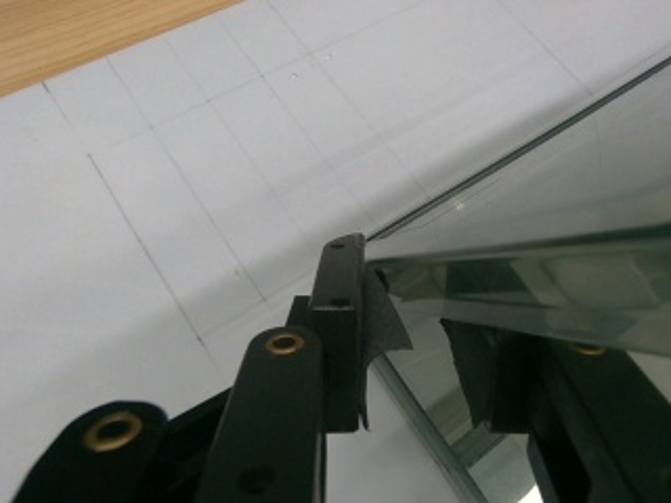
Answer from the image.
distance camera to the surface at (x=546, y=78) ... 24.9 centimeters
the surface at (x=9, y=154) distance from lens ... 21.4 centimeters
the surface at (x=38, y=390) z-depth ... 17.8 centimeters
